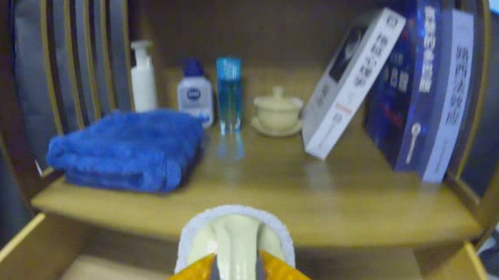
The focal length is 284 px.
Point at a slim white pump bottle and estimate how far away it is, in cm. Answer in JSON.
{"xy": [144, 77], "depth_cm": 46.7}
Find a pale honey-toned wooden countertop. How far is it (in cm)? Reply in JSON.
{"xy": [284, 208], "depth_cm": 29.1}
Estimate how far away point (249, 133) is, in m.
0.485
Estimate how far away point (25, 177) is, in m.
0.274
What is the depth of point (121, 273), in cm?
32.9
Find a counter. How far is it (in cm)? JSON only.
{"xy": [334, 208], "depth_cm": 28.6}
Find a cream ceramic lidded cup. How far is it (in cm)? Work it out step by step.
Pixel: (277, 110)
Edges: (253, 108), (300, 114)
Apparent size = √((300 - 253)² + (114 - 108)²) = 47 px
True size ≈ 7.5 cm
Distance from the camera = focal length · true size / apparent size = 284 · 7.5 / 47 = 45.3 cm
